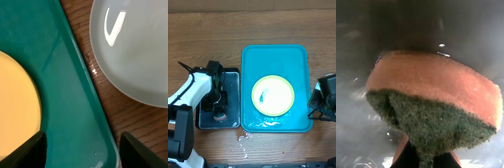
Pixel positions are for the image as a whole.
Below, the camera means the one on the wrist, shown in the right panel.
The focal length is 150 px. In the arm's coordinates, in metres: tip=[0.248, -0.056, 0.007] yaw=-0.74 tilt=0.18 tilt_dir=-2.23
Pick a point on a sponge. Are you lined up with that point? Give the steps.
Sponge: at (434, 88)
Going straight down, the gripper lands at: (424, 129)
Offset right in the image: about 0.004 m
Offset up in the image: about 0.046 m
Image right, in the arm's axes = (cos(yaw), sin(yaw)) = (cos(-0.74), sin(-0.74)) = (0.738, -0.674)
Image up, in the arm's axes = (-sin(yaw), cos(yaw)) = (0.674, 0.738)
Move = offset right * image right + offset up * image up = 0.004 * (0.738, -0.674) + 0.046 * (0.674, 0.738) = (0.034, 0.031) m
Goal = tip + move = (0.248, -0.056) + (0.034, 0.031) = (0.282, -0.025) m
Distance to move = sqrt(0.034^2 + 0.031^2) = 0.046 m
Lined up (within 0.02 m)? 0.046 >= 0.02, so no
